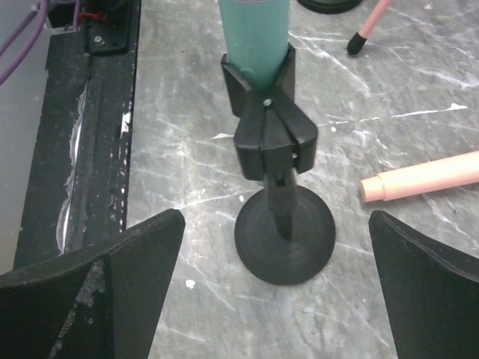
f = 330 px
how far do the fingers have to go forward to get to the black stand clip at pixel (286,226)
Round it.

9 centimetres

Quick one: depth of the teal-green microphone at pixel (255,19)? Round it.

16 centimetres

Is the robot's tool lined up with the teal-green microphone at pixel (255,19), allowing 4 centimetres of error? (yes/no)

no

